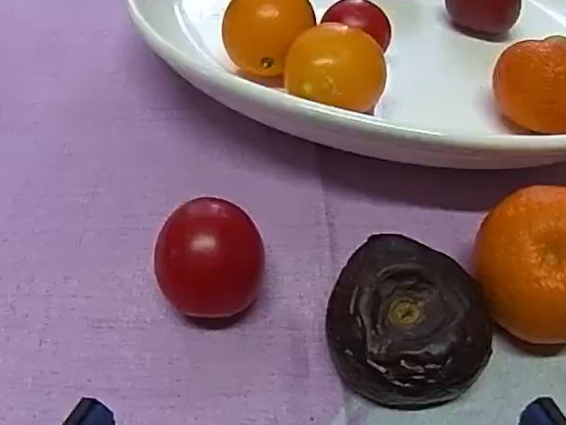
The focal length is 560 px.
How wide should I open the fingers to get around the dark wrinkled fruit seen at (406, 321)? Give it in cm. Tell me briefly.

Somewhere near 4.5cm.

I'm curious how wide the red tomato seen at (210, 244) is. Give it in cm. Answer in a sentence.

My estimate is 2.9cm.

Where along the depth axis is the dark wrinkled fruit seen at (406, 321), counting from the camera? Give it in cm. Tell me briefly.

Roughly 14.1cm.

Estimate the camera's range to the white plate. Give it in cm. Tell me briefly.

Close to 21.3cm.

